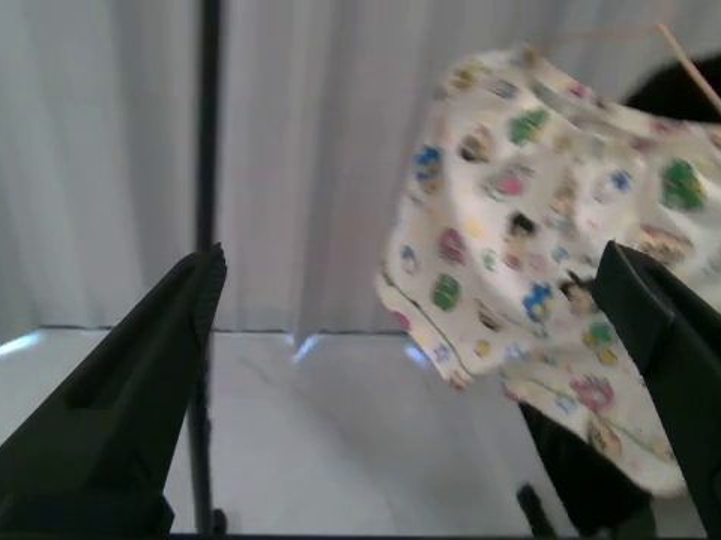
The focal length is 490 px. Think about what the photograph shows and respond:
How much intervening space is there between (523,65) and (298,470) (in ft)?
3.103

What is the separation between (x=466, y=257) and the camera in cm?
57.8

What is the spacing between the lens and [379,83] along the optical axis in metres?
1.021

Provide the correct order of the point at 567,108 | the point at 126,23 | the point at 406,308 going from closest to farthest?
the point at 567,108
the point at 406,308
the point at 126,23

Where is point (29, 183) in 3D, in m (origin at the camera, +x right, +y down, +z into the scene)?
(-0.709, -0.185, 1.048)

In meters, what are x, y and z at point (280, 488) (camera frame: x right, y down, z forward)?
(-0.174, 0.478, 1.056)

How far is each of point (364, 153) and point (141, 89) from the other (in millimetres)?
474

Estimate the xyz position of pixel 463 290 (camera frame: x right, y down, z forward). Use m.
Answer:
(0.132, 0.027, 0.619)

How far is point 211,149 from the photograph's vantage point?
1.328ft

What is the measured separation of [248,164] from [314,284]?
15.15 inches

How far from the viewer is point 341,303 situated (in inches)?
55.14

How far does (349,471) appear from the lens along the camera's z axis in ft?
3.671

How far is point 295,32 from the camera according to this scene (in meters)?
0.942

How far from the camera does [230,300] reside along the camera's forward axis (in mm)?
1345

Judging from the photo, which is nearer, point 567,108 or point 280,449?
point 567,108

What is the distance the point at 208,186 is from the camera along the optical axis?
42.5 cm

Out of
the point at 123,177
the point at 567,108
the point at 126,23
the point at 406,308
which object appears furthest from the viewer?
the point at 123,177

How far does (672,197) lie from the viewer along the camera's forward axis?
42.6cm

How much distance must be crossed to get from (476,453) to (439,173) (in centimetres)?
88.1

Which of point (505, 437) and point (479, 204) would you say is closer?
point (479, 204)

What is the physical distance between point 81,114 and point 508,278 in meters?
0.906

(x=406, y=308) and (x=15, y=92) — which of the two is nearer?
(x=406, y=308)

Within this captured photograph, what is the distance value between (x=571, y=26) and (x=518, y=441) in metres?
1.000
